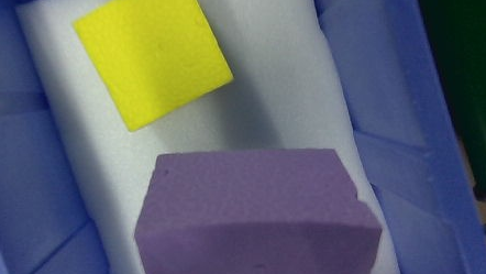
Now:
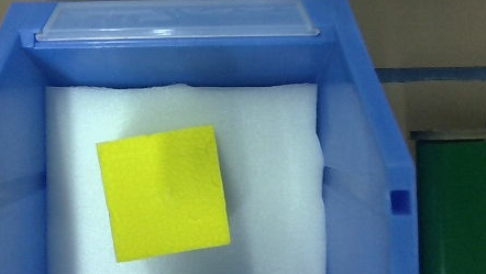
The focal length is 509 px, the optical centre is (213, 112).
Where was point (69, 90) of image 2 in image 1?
[38, 2]
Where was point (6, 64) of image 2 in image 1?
out of view
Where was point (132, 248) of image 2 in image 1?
[140, 113]
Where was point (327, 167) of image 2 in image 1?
out of view
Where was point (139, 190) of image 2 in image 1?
[127, 55]
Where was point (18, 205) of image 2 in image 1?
[20, 116]
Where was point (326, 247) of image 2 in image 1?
[341, 75]
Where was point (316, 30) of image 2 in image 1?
out of view
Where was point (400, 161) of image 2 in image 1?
out of view
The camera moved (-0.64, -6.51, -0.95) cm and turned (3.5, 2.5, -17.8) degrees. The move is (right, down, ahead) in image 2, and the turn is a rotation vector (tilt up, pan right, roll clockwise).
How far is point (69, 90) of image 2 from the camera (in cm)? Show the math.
In image 1: (38, 2)
Lens distortion: small
Corrected for the turn = (38, 2) rotated by (-3.5, -2.5, 17.8) degrees = (53, -19)
Parallax in y = -19 − 90 = -109 px
Pixels from centre = -19 − 112 = -131 px
Depth = (focal length × move down − pixels from centre × move ahead) ÷ parallax = (509 × (-6.51) − (-131) × (-0.95)) ÷ (-109) = (-3313.59 − 124.45) ÷ (-109) = -3438.04 ÷ (-109) = 31.5 cm
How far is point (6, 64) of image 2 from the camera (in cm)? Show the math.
In image 1: out of view, so can't triangulate
Estimated depth ≈ 26.4 cm
